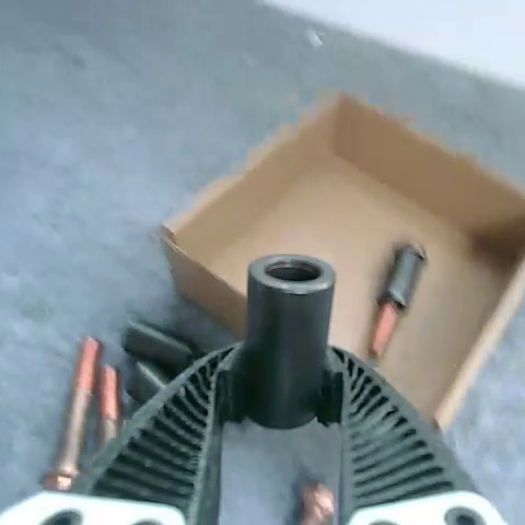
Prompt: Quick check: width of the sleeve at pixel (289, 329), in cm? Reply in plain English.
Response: From the image, the width of the sleeve at pixel (289, 329) is estimated at 2 cm.

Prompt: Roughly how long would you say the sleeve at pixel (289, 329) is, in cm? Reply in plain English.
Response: The true length of the sleeve at pixel (289, 329), not its pixel size, is 4 cm.

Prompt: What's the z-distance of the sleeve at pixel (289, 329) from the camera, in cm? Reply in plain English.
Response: Measured from the camera, the sleeve at pixel (289, 329) is 10 cm away.

